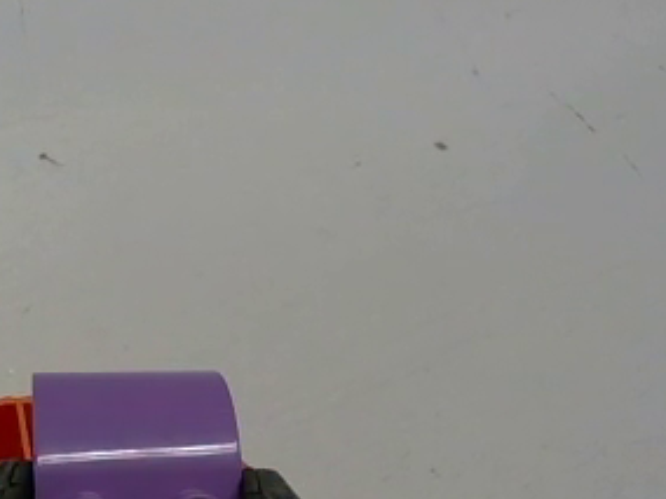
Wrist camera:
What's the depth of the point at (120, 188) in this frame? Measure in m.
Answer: ~0.382 m
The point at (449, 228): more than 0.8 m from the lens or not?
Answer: no
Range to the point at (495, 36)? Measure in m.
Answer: ~0.576 m
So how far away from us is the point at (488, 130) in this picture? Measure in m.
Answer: ~0.518 m
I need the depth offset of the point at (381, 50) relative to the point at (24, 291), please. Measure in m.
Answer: ~0.189 m
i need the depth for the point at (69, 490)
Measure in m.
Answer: ~0.128 m
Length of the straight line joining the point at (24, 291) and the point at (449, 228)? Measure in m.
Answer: ~0.210 m
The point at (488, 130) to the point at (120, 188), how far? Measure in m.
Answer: ~0.218 m
